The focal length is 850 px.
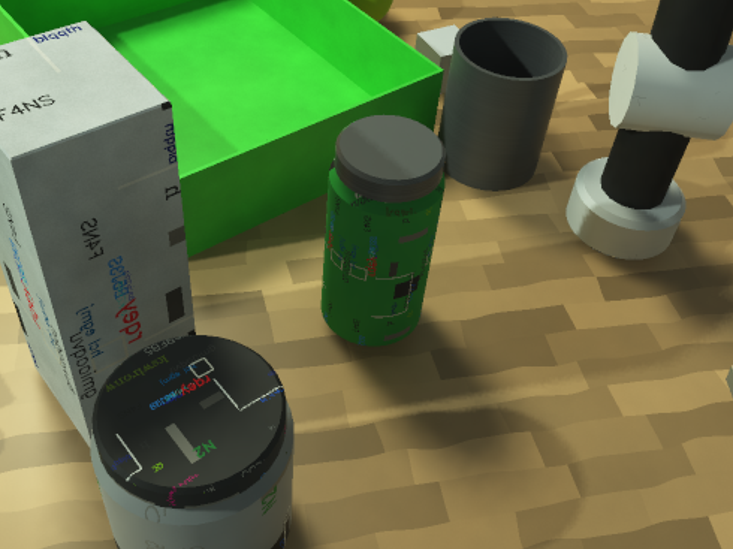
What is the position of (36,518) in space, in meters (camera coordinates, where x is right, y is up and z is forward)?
(-0.160, -0.118, 0.419)

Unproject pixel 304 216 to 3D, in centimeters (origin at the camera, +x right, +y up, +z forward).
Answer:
(-4.2, 3.9, 58.0)

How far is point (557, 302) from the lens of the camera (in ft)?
1.782

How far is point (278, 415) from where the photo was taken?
352mm

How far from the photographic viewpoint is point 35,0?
0.660 m

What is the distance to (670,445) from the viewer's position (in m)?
0.476

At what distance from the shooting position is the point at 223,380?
1.188 feet

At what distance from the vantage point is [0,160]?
315mm

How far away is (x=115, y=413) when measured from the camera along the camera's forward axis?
0.347 meters

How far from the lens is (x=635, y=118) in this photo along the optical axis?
19.75 inches

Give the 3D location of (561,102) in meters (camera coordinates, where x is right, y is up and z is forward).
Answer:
(0.160, 0.141, 0.696)

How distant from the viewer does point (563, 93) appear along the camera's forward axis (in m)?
0.705
